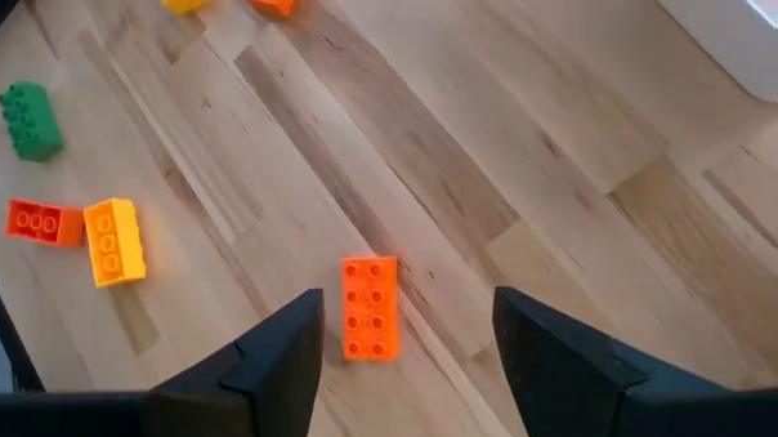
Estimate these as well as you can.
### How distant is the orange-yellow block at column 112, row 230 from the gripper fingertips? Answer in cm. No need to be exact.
31 cm

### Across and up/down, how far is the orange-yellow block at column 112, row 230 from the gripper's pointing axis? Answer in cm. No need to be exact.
left by 22 cm / down by 6 cm

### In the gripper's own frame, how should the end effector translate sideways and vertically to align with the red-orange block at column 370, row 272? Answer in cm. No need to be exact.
left by 1 cm / down by 6 cm

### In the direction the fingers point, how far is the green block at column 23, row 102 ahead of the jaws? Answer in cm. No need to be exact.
29 cm

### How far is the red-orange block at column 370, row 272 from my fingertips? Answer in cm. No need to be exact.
15 cm

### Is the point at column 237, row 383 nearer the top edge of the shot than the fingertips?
no

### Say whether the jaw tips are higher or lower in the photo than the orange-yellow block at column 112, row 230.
lower

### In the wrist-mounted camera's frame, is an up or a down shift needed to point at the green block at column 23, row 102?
up

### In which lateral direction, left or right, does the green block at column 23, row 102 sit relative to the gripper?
left

